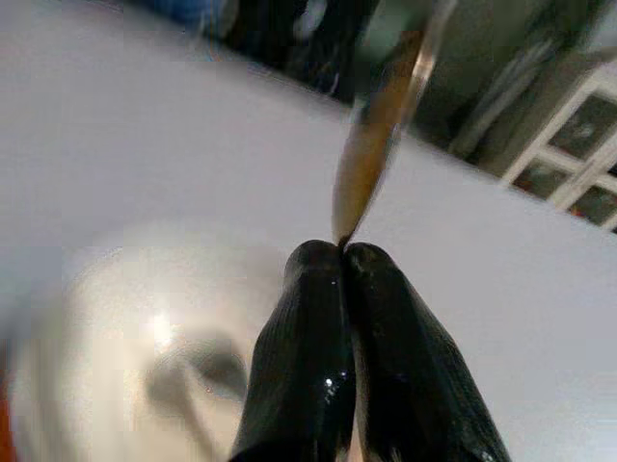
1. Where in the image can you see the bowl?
[145, 318]
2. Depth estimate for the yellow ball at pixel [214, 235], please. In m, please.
can't see any yellow ball
